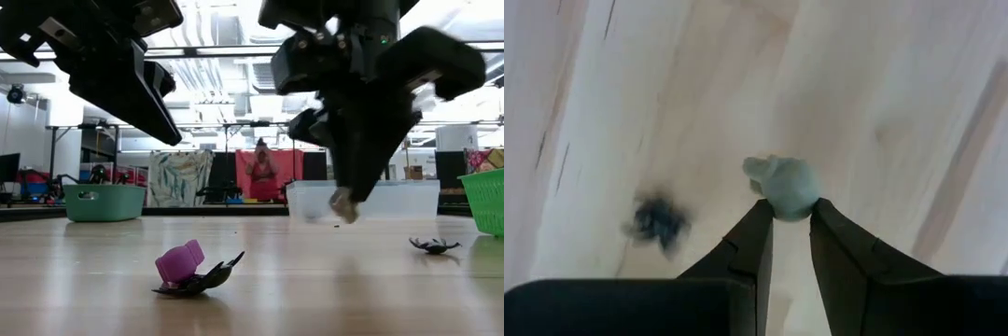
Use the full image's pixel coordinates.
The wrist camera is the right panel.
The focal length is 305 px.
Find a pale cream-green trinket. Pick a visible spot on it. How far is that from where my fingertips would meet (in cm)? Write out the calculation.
Where the fingertips would meet: pixel (795, 217), depth ≈ 10.9 cm
Pale cream-green trinket: pixel (784, 185), depth ≈ 10.4 cm
Ahead = object depth - fingertip depth = 10.4 - 10.9 = -0.5 cm
Right of the fingertips ≈ -0.4 cm
Down from the fingertips ≈ -1.2 cm
Straight-line distance = sqrt(ahead^2 + right^2 + down^2) = sqrt((-0.5)^2 + (-0.4)^2 + (-1.2)^2) = 1.4 cm
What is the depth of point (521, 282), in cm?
15.8
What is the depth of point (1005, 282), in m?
0.037
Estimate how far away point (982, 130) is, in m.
0.134
